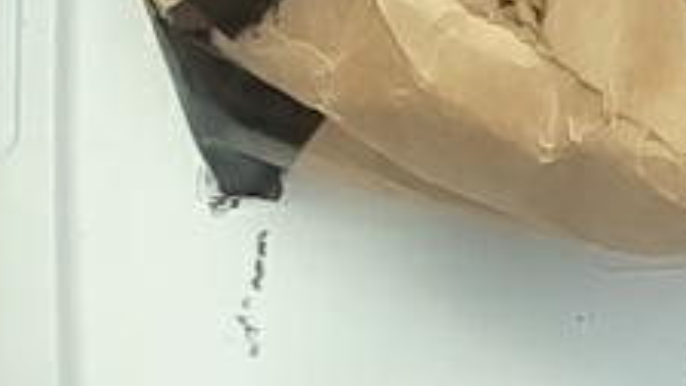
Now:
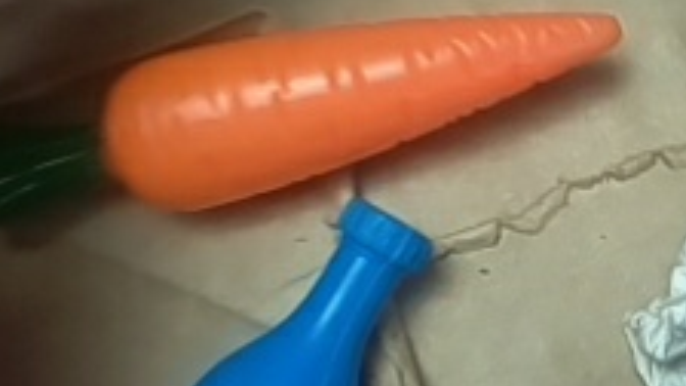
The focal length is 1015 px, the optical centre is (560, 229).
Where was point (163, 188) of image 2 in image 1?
out of view
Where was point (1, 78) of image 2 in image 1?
out of view
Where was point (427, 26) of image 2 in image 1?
out of view
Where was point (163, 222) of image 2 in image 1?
out of view
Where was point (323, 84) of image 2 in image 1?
out of view
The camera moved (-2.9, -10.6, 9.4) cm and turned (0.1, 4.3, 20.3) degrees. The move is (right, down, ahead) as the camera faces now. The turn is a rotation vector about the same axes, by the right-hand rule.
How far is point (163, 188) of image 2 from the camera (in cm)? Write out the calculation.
In image 1: out of view, so can't triangulate
Estimated depth ≈ 18.1 cm
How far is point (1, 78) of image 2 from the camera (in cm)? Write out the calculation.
In image 1: out of view, so can't triangulate
Estimated depth ≈ 19.9 cm
